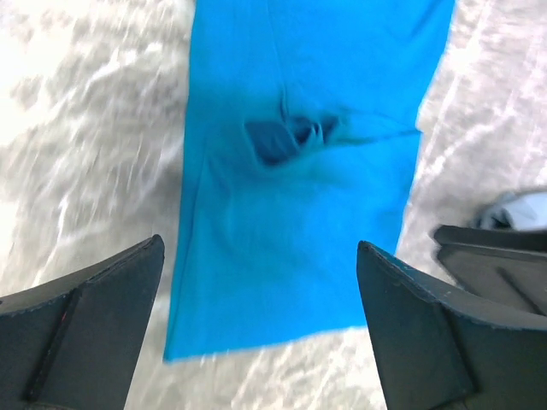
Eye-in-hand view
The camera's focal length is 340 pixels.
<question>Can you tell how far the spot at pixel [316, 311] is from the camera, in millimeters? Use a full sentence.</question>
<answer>In this image, the depth of the spot at pixel [316, 311] is roughly 299 millimeters.</answer>
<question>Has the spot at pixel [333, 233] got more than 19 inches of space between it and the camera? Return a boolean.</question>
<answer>false</answer>
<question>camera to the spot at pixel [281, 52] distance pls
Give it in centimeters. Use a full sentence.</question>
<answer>The spot at pixel [281, 52] has a depth from the camera of 21.7 centimeters.</answer>
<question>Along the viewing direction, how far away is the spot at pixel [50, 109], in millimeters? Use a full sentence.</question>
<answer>The estimated depth of the spot at pixel [50, 109] from the camera is 169 millimeters.</answer>
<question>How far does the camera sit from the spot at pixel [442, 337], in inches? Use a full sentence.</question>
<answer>In camera coordinates, the spot at pixel [442, 337] has a depth of 2.9 inches.</answer>
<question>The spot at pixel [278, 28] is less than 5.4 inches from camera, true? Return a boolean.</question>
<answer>false</answer>
